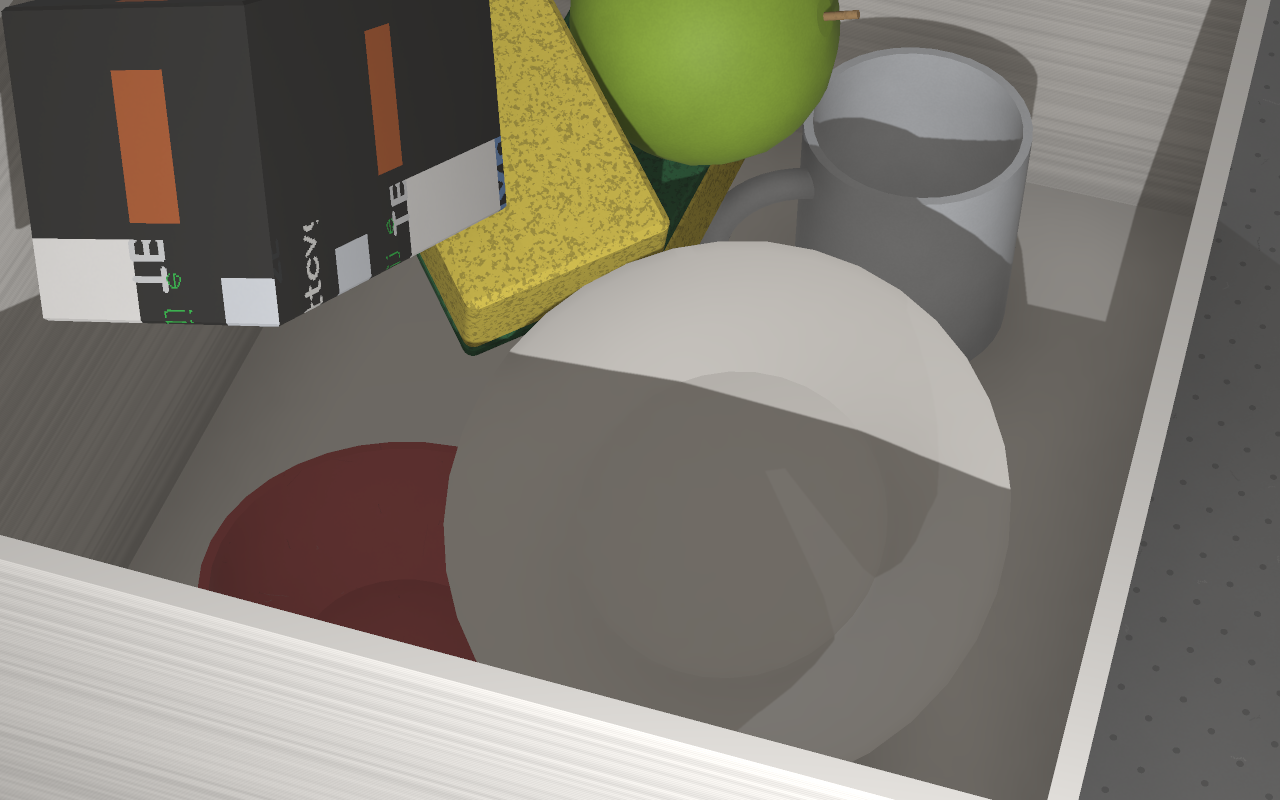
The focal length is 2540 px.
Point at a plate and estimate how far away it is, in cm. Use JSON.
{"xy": [734, 498], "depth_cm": 68.7}
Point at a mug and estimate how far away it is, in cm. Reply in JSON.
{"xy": [917, 152], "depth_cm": 85.0}
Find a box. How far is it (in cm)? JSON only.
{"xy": [246, 149], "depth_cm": 56.4}
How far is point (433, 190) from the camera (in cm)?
64.5
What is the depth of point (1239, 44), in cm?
61.4
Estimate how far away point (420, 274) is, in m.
0.863
